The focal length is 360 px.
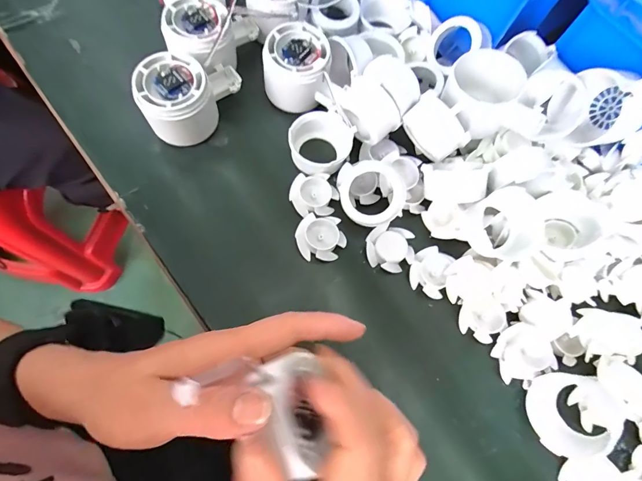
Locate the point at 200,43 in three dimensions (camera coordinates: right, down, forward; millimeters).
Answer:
(-100, -163, 299)

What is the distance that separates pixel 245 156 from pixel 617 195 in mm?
326

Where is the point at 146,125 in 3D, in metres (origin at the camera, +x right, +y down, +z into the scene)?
(-0.150, -0.099, 0.314)

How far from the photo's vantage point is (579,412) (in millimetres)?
273

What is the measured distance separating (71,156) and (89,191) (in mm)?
87

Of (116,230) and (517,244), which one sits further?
(116,230)

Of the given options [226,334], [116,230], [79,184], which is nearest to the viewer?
[226,334]

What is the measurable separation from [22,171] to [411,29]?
54.7 centimetres

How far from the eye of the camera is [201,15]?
308 mm

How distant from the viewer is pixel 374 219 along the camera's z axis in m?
0.292

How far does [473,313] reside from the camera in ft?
0.949

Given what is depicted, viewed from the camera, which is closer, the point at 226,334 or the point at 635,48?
the point at 226,334

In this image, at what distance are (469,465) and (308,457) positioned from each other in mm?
167

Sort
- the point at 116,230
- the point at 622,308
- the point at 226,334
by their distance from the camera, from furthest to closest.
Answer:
the point at 116,230 → the point at 622,308 → the point at 226,334

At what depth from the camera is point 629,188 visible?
11.93 inches

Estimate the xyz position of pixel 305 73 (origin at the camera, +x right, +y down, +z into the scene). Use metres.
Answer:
(-0.013, -0.140, 0.303)

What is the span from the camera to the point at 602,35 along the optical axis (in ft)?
0.981

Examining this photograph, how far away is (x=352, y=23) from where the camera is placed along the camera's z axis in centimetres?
35.6

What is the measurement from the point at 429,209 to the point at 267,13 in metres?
0.227

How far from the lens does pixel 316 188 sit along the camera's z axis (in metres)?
0.318

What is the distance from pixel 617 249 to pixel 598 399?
4.97 inches

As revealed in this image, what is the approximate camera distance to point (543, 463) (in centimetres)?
26.8
